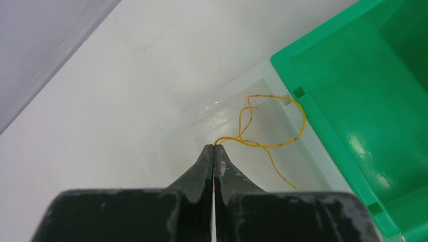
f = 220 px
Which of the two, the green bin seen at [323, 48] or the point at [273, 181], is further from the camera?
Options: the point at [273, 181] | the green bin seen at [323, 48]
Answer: the point at [273, 181]
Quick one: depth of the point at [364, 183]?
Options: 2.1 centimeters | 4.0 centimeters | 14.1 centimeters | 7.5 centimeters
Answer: 14.1 centimeters
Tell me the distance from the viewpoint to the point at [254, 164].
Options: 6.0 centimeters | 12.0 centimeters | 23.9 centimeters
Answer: 23.9 centimeters
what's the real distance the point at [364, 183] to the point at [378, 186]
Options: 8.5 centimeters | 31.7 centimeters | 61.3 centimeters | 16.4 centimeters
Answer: 8.5 centimeters
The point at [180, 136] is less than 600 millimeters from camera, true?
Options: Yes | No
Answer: Yes
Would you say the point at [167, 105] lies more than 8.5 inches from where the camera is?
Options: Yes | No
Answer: Yes
